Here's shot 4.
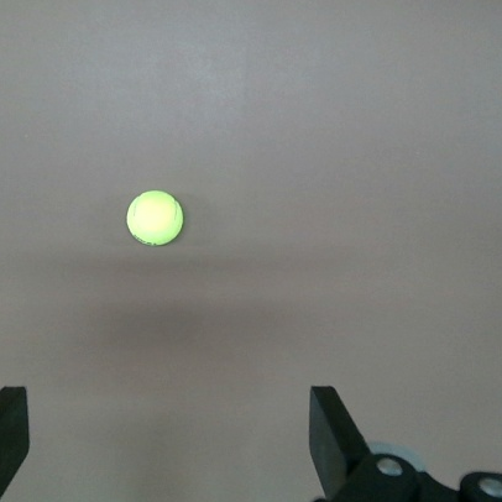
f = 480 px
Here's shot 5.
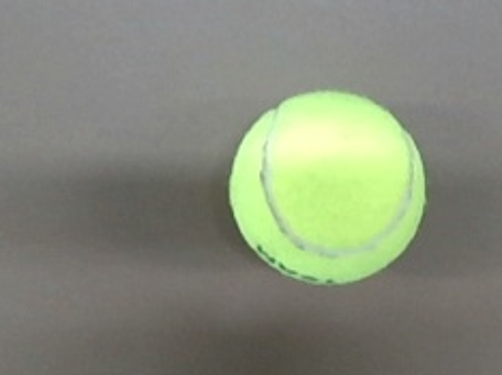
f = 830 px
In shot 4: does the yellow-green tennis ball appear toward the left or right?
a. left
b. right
a
